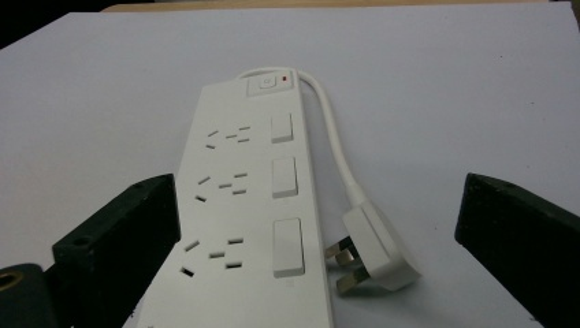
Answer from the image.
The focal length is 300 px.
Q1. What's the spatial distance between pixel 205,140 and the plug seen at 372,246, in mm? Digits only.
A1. 135

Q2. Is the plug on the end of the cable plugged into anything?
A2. No, unplugged

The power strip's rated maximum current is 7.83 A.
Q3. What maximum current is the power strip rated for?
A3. The power strip is rated for a maximum of 7.83 A.

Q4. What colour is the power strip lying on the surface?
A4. The power strip is white.

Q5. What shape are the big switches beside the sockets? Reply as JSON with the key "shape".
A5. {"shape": "rectangular"}

